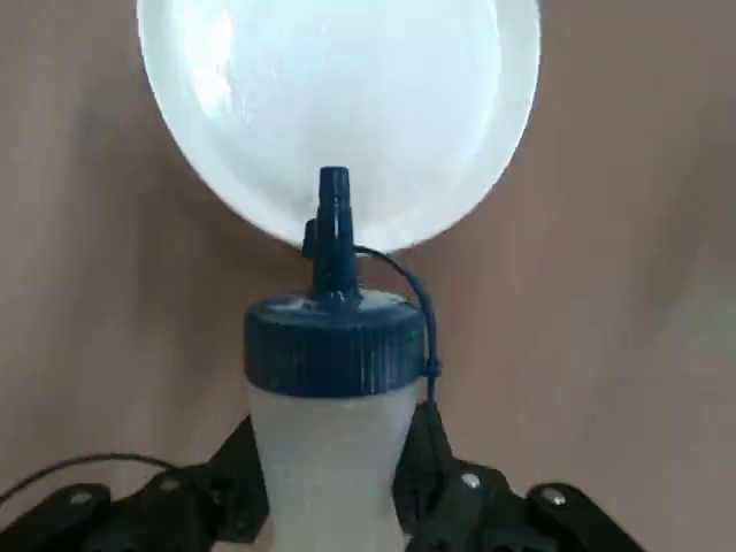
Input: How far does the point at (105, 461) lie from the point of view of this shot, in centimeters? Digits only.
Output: 22.4
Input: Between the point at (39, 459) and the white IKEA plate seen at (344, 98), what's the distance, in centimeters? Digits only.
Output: 23.0
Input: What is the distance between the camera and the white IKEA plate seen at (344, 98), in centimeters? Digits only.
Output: 21.8
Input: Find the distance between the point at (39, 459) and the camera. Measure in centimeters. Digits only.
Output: 21.3
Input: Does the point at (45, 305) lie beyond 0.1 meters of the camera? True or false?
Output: true
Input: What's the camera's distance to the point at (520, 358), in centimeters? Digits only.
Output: 30.3
